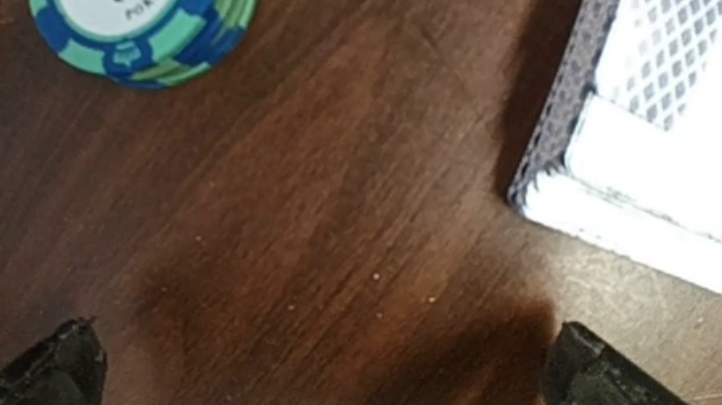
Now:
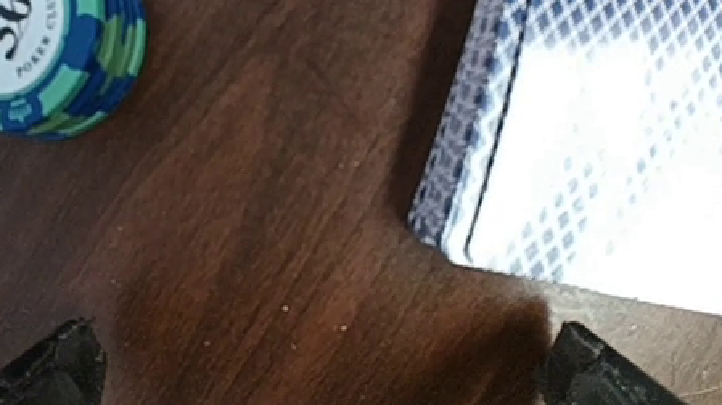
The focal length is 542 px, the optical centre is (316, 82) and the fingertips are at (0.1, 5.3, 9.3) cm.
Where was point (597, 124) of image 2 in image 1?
[704, 105]
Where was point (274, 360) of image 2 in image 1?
[358, 328]
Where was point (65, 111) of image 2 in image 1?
[175, 58]
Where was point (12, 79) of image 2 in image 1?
[119, 21]
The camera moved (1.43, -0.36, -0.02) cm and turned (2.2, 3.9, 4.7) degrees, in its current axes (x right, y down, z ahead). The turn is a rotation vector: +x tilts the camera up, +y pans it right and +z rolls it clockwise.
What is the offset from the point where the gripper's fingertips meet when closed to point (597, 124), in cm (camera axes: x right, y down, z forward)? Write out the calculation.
Match in image 1: (704, 105)
Lens distortion: too large to triangulate
Depth by eye ~ 8.3 cm
Right of the camera ~ 4.8 cm
Down from the camera ~ 0.7 cm
From the fingertips = (right, down, depth) - fingertips = (4.8, 0.7, 8.3) - (0.1, 5.3, 9.3) = (4.7, -4.6, -1.0) cm
Between the fingers? no
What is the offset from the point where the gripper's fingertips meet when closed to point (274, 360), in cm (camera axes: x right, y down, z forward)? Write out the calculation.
Match in image 1: (358, 328)
Lens distortion: too large to triangulate
Depth by eye ~ 10.0 cm
Right of the camera ~ -0.9 cm
Down from the camera ~ 5.7 cm
From the fingertips = (right, down, depth) - fingertips = (-0.9, 5.7, 10.0) - (0.1, 5.3, 9.3) = (-1.0, 0.4, 0.7) cm
Between the fingers? yes
